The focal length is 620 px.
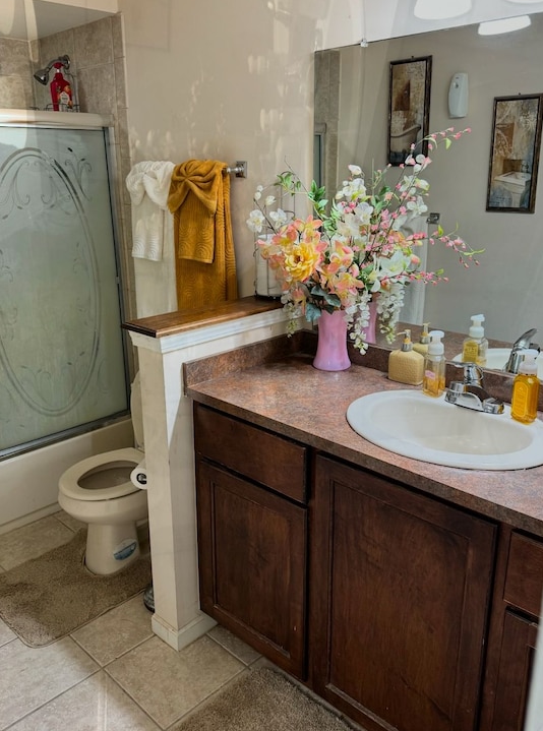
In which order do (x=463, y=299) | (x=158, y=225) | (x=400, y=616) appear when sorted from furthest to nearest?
(x=158, y=225), (x=463, y=299), (x=400, y=616)

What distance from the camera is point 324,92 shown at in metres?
1.87

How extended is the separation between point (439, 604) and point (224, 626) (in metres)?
0.86

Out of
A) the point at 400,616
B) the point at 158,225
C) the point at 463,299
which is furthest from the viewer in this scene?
the point at 158,225

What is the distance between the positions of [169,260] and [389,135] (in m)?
1.04

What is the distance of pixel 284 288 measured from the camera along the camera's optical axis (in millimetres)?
1854

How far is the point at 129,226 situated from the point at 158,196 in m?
0.43

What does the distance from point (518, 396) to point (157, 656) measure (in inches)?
52.8

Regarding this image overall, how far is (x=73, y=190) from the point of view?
8.64 feet

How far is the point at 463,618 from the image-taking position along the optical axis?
1.29m

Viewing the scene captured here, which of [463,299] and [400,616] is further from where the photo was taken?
[463,299]

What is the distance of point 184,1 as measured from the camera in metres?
2.18

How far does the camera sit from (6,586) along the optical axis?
90.3 inches

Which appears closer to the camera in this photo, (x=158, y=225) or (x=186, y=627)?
(x=186, y=627)

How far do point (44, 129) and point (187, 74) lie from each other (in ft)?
2.19

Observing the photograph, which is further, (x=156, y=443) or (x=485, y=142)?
(x=156, y=443)

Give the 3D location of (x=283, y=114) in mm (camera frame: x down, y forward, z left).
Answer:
(-810, 1980, -38)

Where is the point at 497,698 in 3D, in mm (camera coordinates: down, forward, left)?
(663, 1266, -450)

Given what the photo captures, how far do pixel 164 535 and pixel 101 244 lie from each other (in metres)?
1.41

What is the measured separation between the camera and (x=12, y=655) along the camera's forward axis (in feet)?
6.49

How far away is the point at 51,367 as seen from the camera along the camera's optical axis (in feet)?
8.92

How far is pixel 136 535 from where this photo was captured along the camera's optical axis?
2430mm

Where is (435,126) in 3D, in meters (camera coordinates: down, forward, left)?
(-0.64, 1.65, -0.44)
